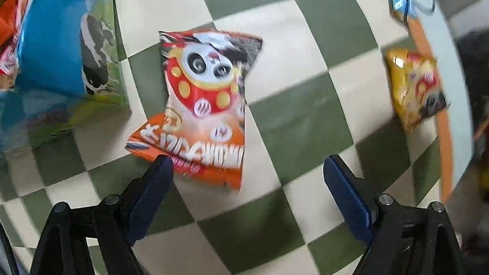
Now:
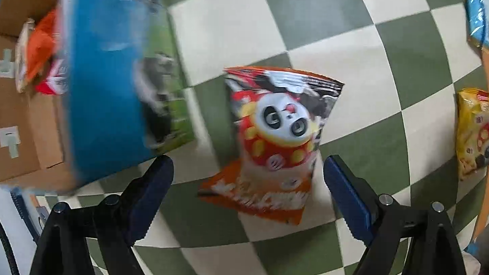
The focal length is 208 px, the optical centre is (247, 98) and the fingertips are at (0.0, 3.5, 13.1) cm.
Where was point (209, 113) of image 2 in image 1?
[141, 80]
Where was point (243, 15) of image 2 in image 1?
out of view
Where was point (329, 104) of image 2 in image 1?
[251, 55]
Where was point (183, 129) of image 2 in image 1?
[116, 89]
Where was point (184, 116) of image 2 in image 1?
[118, 79]
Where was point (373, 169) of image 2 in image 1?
[311, 128]
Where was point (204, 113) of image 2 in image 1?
[136, 81]
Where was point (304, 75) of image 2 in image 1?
[227, 35]
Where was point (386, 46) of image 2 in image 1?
[306, 16]
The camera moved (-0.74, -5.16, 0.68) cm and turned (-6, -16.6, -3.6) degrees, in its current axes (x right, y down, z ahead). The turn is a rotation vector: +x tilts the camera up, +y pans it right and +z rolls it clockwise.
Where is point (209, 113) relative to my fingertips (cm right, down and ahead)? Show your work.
Same point in image 1: (141, 80)
Lens distortion: noticeable, but triangulation still works here
With the camera's turn undone = (141, 80) rotated by (6, 16.6, 3.6) degrees = (210, 56)
Shift in y = 56 - 113 = -57 px
Pixels from centre = 56 - 98 = -42 px
Depth = (focal length * move down - pixels from centre * move ahead) / shift = (208 * (-5.16) - (-42) * 0.68) / (-57) = (-1073.28 - (-28.56)) / (-57) = -1044.72 / (-57) = 18.3 cm
Right of the camera = (x - centre x) * depth / focal length = (209 - 247) * 18.3 / 208 = -3.3 cm
Down from the camera = (y - centre y) * depth / focal length = (113 - 98) * 18.3 / 208 = 1.3 cm
From the fingertips = (right, down, depth) - fingertips = (-3.3, 1.3, 18.3) - (0.0, 3.5, 13.1) = (-3.3, -2.2, 5.2) cm
Between the fingers? no
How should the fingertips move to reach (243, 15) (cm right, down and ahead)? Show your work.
Same point in image 1: out of view, so can't triangulate
Depth by eye ≈ 17.0 cm
Right of the camera ≈ -0.4 cm
Down from the camera ≈ -7.2 cm
From the fingertips = (right, down, depth) - fingertips = (-0.4, -7.2, 17.0) - (0.0, 3.5, 13.1) = (-0.4, -10.7, 3.9) cm
Between the fingers? no
